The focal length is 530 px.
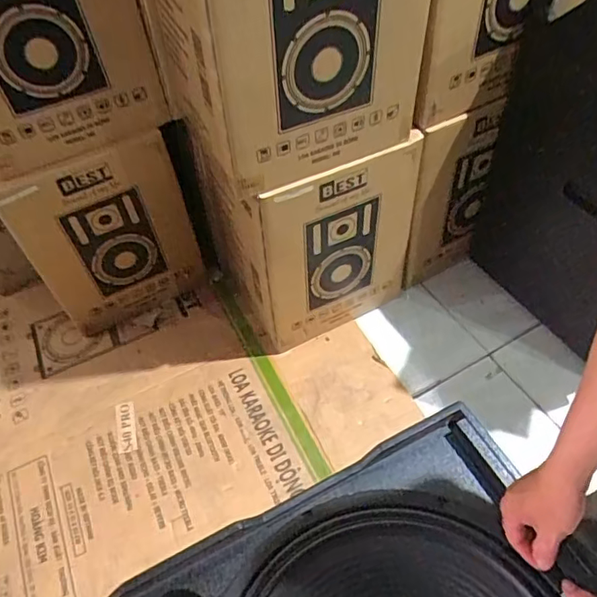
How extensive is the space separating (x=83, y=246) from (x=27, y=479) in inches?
22.58

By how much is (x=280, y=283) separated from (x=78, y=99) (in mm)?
570

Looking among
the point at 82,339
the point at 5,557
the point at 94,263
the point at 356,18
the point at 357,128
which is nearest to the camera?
the point at 356,18

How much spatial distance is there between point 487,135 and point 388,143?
30.8 centimetres

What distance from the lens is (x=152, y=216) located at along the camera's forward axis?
53.37 inches

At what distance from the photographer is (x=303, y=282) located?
126.2cm

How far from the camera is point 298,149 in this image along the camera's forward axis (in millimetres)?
975

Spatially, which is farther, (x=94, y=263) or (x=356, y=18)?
(x=94, y=263)

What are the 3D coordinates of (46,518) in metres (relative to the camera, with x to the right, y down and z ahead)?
(-0.575, 0.500, 1.202)

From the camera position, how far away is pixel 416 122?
108.7 centimetres

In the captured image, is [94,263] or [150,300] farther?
[150,300]

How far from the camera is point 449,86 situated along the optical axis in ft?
3.505

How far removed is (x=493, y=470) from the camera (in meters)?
0.676

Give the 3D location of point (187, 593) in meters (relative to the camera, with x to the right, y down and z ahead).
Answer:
(-0.134, 0.356, 0.637)

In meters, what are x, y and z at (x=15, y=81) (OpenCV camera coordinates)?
(-0.517, -0.397, 0.965)

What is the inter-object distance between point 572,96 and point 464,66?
0.365 m

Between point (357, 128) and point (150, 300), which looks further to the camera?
point (150, 300)

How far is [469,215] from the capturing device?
142.2 cm

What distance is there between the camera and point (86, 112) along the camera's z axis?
1084 millimetres

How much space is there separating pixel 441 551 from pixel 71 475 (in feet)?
3.114

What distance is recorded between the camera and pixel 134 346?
1.452 meters

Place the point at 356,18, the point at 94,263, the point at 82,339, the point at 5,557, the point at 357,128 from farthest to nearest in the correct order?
the point at 82,339 → the point at 94,263 → the point at 5,557 → the point at 357,128 → the point at 356,18

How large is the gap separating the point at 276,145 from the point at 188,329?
0.691m
